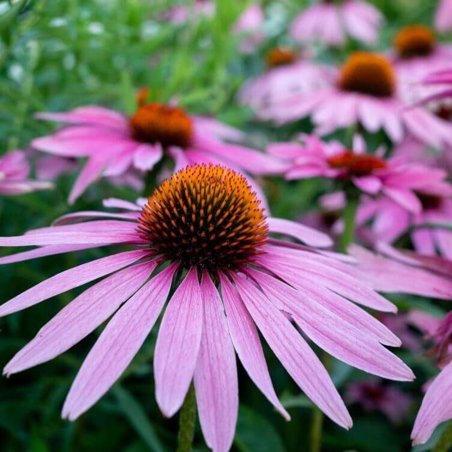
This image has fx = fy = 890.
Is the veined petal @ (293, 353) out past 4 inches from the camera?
yes
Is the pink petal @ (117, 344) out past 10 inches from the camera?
no
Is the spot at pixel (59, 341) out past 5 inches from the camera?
yes
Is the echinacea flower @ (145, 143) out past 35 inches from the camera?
no
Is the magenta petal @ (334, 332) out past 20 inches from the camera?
no
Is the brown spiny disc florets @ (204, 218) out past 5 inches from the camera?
yes
